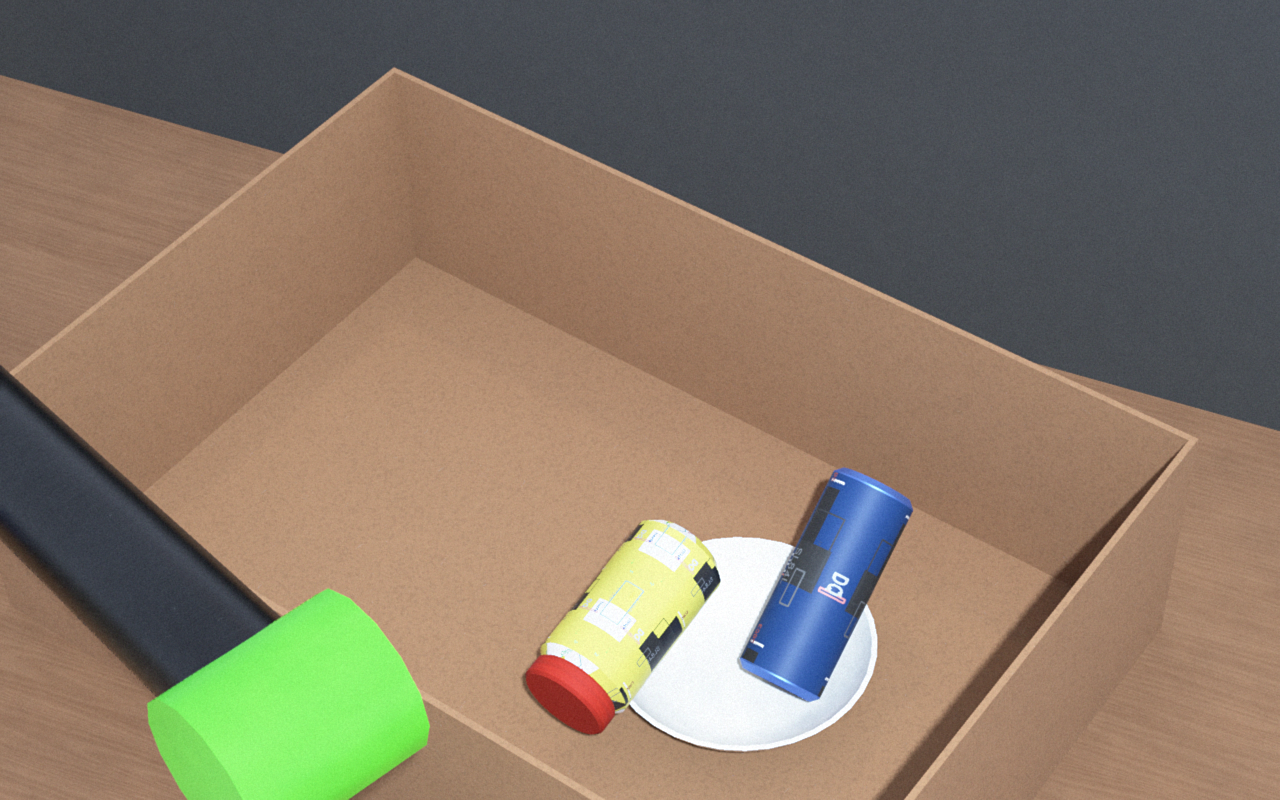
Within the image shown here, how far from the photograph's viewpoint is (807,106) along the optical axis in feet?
6.58

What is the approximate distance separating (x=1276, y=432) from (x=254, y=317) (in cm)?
68.3

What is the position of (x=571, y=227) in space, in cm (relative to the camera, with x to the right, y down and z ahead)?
(-4.5, -11.5, 167.5)

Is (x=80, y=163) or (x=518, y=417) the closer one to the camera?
(x=518, y=417)

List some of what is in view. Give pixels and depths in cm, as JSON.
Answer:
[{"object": "can", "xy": [827, 583], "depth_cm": 148.2}]

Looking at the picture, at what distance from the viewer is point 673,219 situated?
1604 millimetres

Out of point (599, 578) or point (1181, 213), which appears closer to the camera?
point (599, 578)

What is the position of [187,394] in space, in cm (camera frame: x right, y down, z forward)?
(-29.6, -0.4, 165.0)

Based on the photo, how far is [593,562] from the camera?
1604 millimetres

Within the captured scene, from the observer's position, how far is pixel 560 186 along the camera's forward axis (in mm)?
1655

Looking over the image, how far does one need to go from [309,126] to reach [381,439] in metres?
0.65

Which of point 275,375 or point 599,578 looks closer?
point 599,578

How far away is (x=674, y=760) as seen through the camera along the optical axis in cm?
149.5

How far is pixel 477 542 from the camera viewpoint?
1.62 metres

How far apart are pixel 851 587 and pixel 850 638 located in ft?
0.18

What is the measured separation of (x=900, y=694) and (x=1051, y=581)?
5.26 inches

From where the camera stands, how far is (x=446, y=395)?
171.2 centimetres

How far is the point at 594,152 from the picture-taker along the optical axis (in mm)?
2136
